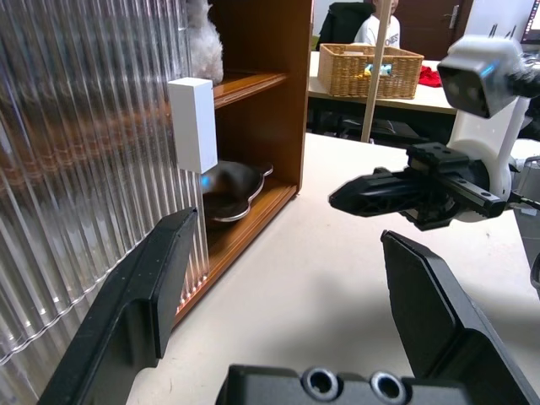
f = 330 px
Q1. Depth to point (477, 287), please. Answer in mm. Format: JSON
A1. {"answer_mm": 336}

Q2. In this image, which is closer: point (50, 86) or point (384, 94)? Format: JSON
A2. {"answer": "point (50, 86)"}

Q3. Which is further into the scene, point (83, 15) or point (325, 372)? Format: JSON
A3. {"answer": "point (83, 15)"}

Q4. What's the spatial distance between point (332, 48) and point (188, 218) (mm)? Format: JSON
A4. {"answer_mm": 1199}

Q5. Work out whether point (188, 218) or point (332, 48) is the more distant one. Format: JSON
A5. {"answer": "point (332, 48)"}

